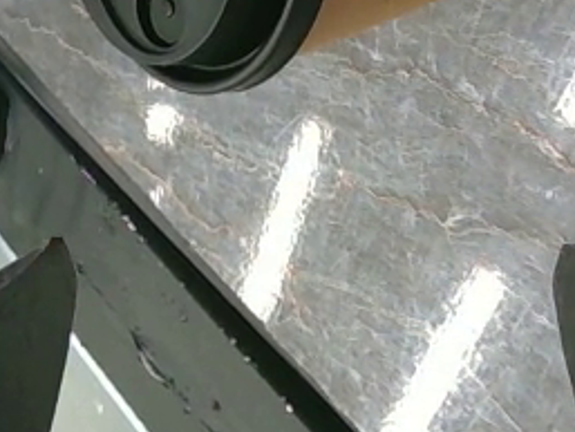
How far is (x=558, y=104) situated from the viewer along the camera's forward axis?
264mm

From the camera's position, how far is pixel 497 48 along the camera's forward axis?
0.898 feet

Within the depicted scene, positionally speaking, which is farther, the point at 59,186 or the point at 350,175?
the point at 59,186

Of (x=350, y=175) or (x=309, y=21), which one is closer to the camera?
(x=309, y=21)

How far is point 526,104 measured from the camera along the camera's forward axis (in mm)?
272

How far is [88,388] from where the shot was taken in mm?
570

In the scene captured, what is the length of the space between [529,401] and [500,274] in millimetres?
47

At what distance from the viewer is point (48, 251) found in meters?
0.144

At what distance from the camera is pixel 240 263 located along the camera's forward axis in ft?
1.353

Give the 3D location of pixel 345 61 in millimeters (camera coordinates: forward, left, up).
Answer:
(324, -22, 58)

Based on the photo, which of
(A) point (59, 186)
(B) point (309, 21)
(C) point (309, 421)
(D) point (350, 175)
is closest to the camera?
(B) point (309, 21)

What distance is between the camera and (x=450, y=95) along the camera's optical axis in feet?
0.962

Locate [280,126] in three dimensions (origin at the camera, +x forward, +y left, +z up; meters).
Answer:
(0.362, 0.003, 0.037)

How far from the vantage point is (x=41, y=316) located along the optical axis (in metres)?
0.134

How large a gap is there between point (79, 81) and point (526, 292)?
0.283m

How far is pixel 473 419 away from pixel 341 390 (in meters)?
0.071

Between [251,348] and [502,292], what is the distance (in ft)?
0.526

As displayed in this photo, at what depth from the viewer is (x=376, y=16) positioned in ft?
0.782

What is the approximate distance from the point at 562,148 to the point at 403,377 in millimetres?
126

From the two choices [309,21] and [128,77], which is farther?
[128,77]

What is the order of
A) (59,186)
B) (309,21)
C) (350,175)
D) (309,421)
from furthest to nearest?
1. (59,186)
2. (309,421)
3. (350,175)
4. (309,21)

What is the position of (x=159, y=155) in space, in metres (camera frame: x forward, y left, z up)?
(0.437, 0.063, 0.031)

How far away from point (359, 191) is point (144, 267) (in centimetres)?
17.8
